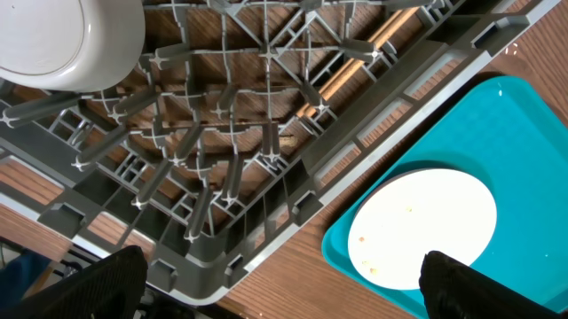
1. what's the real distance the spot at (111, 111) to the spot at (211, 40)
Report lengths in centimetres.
11.9
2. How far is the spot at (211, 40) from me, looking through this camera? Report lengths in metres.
0.267
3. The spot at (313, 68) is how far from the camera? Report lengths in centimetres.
27.9
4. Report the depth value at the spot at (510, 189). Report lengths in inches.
14.4
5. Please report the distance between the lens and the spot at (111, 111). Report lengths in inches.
10.9
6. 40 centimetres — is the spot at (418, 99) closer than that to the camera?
yes
